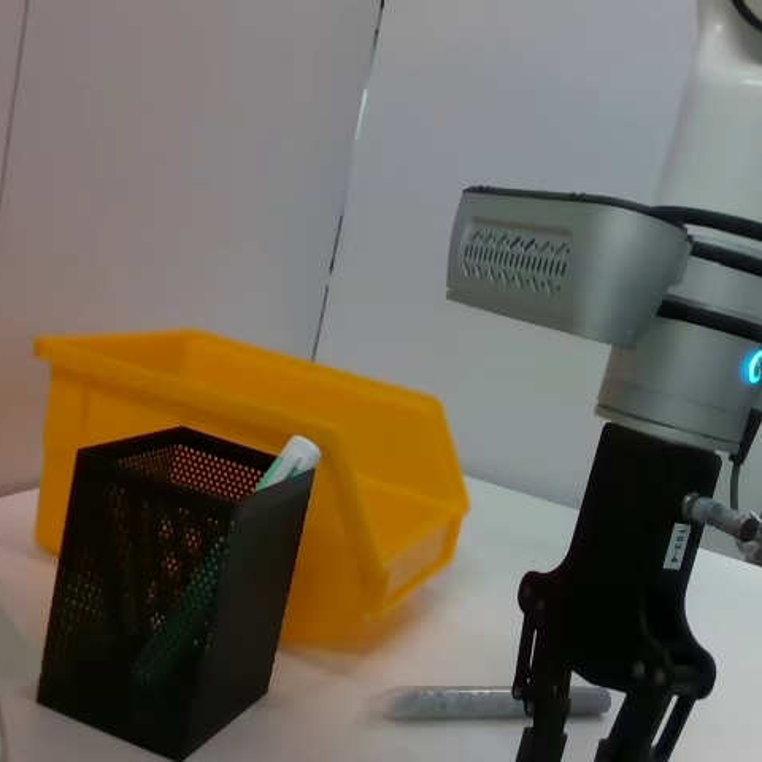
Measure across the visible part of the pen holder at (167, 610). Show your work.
True size ≈ 9.6 cm
Edge pixels: (59, 560), (284, 609)
Size in the image = √((284 - 59)² + (609 - 560)²) = 230 px
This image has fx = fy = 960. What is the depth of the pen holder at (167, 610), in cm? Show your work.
Distance = focal length × true size / size in the image = 960 × 9.6 / 230 = 40.1 cm
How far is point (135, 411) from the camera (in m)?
0.51
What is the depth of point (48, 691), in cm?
39.8
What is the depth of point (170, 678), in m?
0.38
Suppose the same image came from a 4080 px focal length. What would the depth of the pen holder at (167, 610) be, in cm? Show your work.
Distance = focal length × true size / size in the image = 4080 × 9.6 / 230 = 170.3 cm
